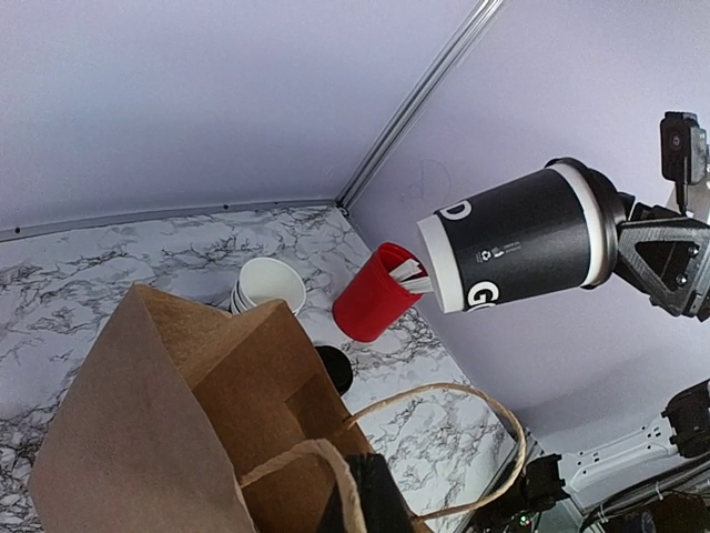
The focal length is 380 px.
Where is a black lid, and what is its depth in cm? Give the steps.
Location: (336, 363)
Edges: (329, 347), (349, 389)
Apparent span = sqrt((349 - 329)^2 + (389 - 347)^2) = 47 px
Real span ≈ 7.3 cm
Depth = focal length * real span / apparent span = 380 * 7.3 / 47 = 59.0 cm
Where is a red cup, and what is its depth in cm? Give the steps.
Location: (373, 300)
Edges: (358, 273), (400, 315)
Apparent span = sqrt((400 - 358)^2 + (315 - 273)^2) = 59 px
Real span ≈ 9.9 cm
Depth = focal length * real span / apparent span = 380 * 9.9 / 59 = 63.8 cm
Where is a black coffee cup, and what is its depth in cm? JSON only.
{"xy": [534, 235], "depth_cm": 18.4}
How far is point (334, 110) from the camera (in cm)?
69.7
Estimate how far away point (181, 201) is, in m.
0.64
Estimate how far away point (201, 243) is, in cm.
61.2
